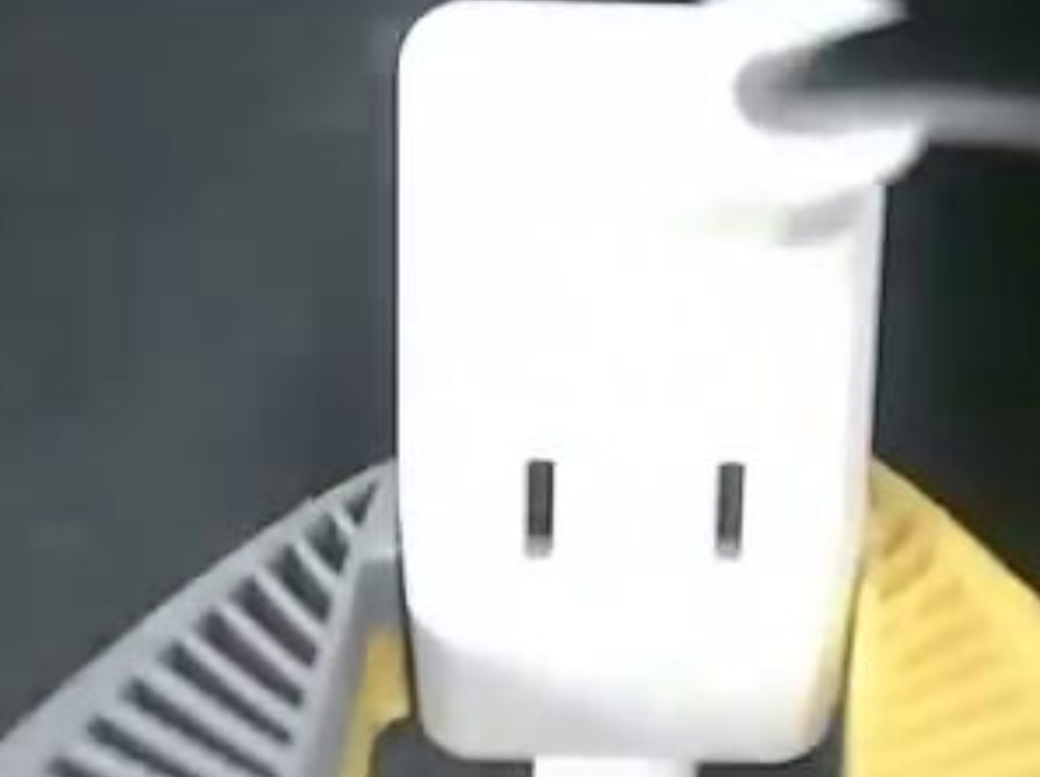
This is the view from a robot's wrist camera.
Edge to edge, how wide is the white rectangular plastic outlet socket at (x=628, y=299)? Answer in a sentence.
A grasp on the white rectangular plastic outlet socket at (x=628, y=299) requires a jaw opening of about 0.033 m.
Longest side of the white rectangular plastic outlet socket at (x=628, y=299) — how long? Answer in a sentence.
The longest side of the white rectangular plastic outlet socket at (x=628, y=299) is approximately 0.054 m.
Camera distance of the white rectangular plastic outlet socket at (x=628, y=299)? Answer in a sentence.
In camera coordinates, the white rectangular plastic outlet socket at (x=628, y=299) has a depth of 0.107 m.
